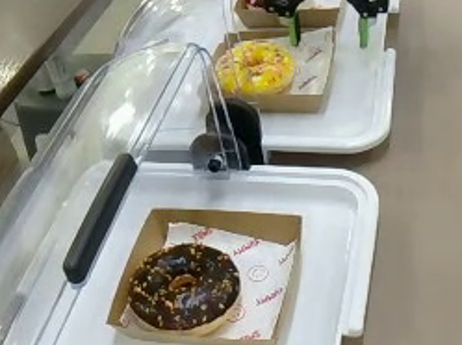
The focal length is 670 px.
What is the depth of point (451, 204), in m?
0.618
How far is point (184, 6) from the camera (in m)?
0.588
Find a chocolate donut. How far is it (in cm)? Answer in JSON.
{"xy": [186, 288], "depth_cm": 54.7}
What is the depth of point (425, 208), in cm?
61.9
